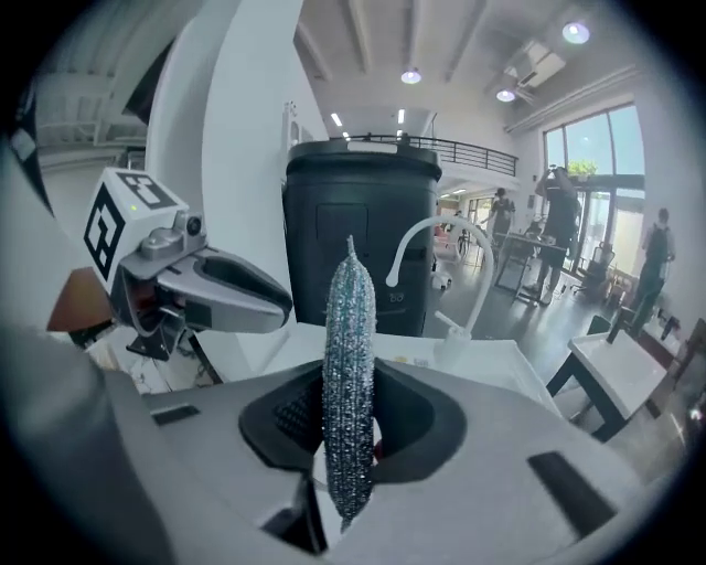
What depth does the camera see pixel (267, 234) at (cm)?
38.7 cm.

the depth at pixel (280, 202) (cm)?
42.3 cm.

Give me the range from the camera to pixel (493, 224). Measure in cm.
322.1 cm.

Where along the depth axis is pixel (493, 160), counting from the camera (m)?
3.892 m.

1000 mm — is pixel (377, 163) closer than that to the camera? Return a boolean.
True

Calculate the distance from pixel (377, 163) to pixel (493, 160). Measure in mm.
6684 mm.

